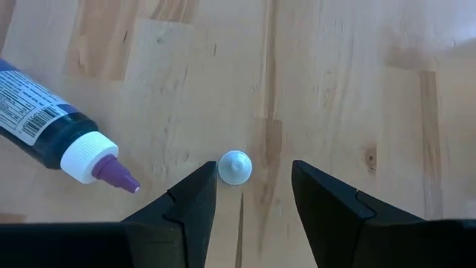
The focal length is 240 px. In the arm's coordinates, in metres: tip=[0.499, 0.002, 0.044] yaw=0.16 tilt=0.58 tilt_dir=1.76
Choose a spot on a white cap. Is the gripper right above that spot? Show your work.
White cap: pixel (235, 167)
Where the gripper would land: (254, 178)
Offset right in the image ≈ -0.012 m
Offset up in the image ≈ 0.006 m
Image right, in the arm's axes = (cos(yaw), sin(yaw)) = (cos(0.16), sin(0.16)) = (0.987, 0.159)
Image up, in the arm's axes = (-sin(yaw), cos(yaw)) = (-0.159, 0.987)
Move = offset right × image right + offset up × image up = -0.012 × (0.987, 0.159) + 0.006 × (-0.159, 0.987) = (-0.013, 0.004) m
New position = tip + move = (0.499, 0.002) + (-0.013, 0.004) = (0.486, 0.006) m
Length of the move = √((-0.013)² + 0.004²) = 0.014 m
Lined up (within 0.02 m)? 0.014 < 0.02, so yes
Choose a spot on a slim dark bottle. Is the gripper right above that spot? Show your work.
Slim dark bottle: pixel (55, 133)
Where the gripper would land: (254, 178)
Offset right in the image ≈ -0.106 m
Offset up in the image ≈ 0.021 m
Image right, in the arm's axes = (cos(yaw), sin(yaw)) = (cos(0.16), sin(0.16)) = (0.987, 0.159)
Image up, in the arm's axes = (-sin(yaw), cos(yaw)) = (-0.159, 0.987)
Move = offset right × image right + offset up × image up = -0.106 × (0.987, 0.159) + 0.021 × (-0.159, 0.987) = (-0.108, 0.004) m
New position = tip + move = (0.499, 0.002) + (-0.108, 0.004) = (0.391, 0.006) m
Length of the move = √((-0.108)² + 0.004²) = 0.108 m
Lined up (within 0.02 m)? 0.108 ≥ 0.02, so no
